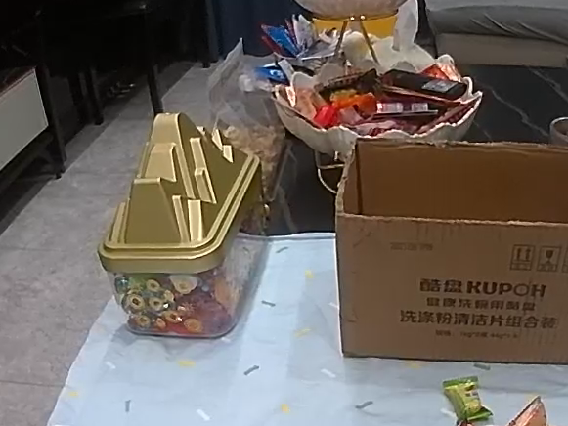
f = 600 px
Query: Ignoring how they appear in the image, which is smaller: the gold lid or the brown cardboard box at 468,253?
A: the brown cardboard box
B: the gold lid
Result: B: the gold lid
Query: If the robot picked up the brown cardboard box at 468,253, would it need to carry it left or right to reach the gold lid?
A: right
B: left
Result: B: left
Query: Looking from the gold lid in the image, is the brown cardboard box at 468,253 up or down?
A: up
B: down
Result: B: down
